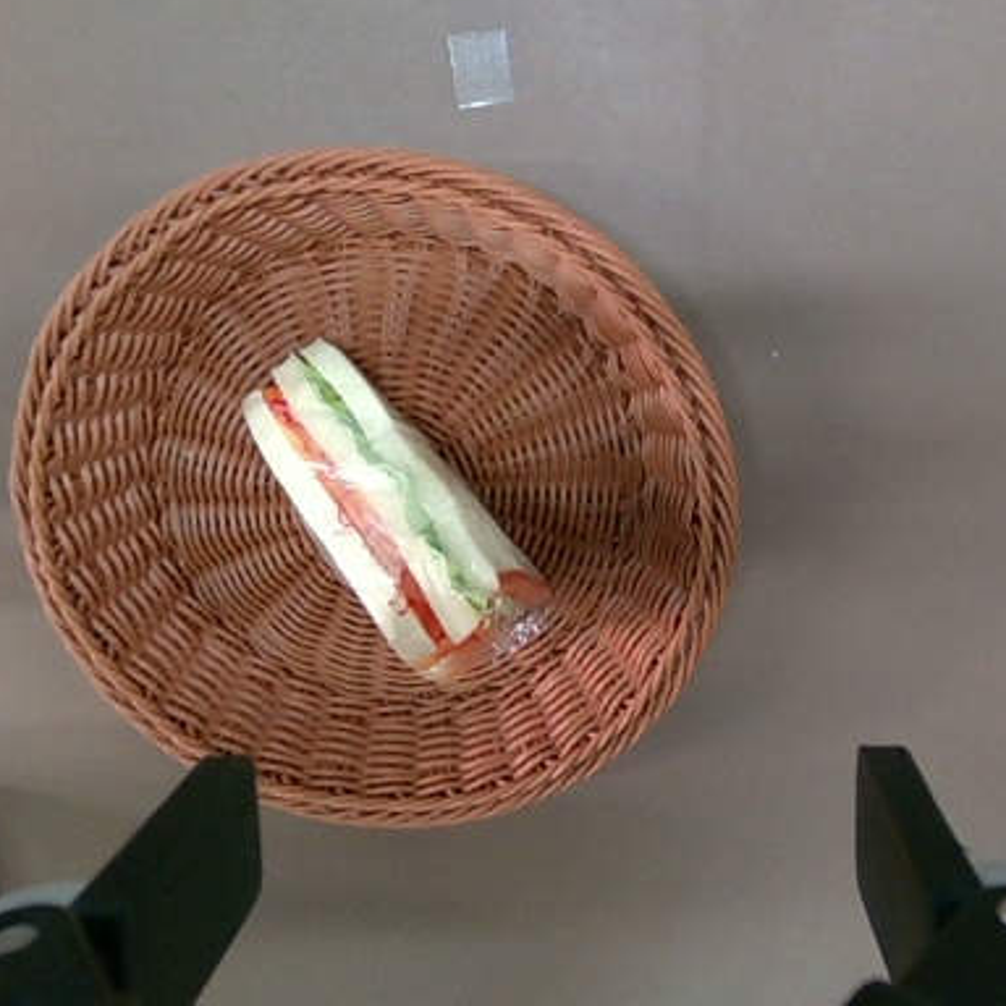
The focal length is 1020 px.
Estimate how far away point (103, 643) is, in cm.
43.4
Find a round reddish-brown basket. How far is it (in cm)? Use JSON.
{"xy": [150, 643], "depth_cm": 45.0}
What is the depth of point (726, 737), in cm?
50.6
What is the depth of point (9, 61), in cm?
42.9
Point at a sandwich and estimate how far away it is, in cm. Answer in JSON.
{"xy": [389, 514], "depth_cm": 37.4}
